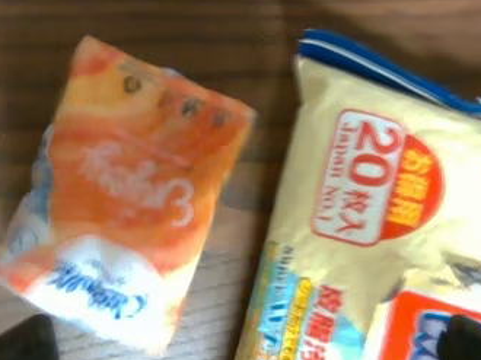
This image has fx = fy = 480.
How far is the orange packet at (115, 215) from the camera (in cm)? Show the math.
True size ≈ 7.1 cm
Opposite edges: (76, 322), (169, 71)
Apparent size = √((169 − 76)² + (322 − 71)²) = 268 px
Depth = focal length × true size ÷ apparent size = 480 × 7.1 ÷ 268 = 12.7 cm
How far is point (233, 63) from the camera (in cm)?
16.2
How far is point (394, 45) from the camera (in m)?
0.176
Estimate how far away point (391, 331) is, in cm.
12.0
